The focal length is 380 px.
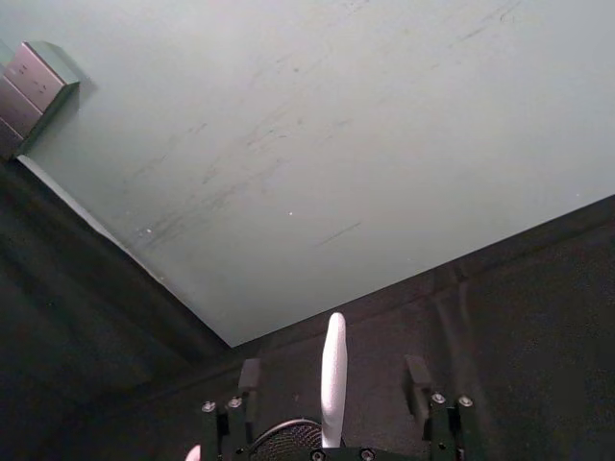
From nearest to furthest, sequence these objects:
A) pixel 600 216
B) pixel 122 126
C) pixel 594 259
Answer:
1. pixel 594 259
2. pixel 600 216
3. pixel 122 126

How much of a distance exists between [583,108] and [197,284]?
0.854 meters

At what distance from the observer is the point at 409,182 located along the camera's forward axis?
2.275ft

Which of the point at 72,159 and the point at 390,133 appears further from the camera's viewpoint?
the point at 72,159

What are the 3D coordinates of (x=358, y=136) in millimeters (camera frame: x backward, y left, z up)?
(-667, -92, 166)

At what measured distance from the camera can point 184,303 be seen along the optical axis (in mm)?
989

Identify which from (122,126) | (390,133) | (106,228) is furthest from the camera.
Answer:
(106,228)

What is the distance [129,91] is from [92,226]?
0.352m

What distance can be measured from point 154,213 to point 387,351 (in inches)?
26.11

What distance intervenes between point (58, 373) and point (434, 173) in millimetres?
889

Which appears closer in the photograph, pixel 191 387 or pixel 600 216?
pixel 600 216

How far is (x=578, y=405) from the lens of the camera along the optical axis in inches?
9.04

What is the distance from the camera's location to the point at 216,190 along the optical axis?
0.784 m

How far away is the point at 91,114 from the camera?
2.441 feet

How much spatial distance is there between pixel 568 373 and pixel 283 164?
0.568m

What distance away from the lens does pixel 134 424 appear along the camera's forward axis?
0.581m

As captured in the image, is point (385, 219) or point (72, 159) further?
point (72, 159)

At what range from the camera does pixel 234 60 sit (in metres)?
0.636

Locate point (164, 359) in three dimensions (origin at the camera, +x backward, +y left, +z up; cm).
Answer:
(-95.8, 36.1, -32.8)

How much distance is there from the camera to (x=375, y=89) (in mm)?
619

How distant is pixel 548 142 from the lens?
0.611 m

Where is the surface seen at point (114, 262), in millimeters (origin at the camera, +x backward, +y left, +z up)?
(-887, 452, -74)

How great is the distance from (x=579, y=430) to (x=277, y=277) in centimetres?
69.8
